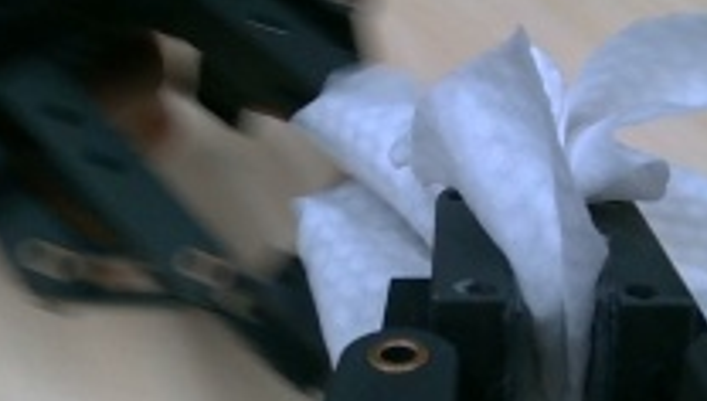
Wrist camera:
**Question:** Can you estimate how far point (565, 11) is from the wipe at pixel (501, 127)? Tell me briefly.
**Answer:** ~0.205 metres

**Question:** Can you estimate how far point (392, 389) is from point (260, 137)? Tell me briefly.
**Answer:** ~0.187 metres

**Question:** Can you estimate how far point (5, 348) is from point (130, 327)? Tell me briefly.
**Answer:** ~0.032 metres

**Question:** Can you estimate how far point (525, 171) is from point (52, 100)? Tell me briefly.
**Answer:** ~0.083 metres

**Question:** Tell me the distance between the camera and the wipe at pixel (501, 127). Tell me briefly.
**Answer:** Depth: 0.088 metres.

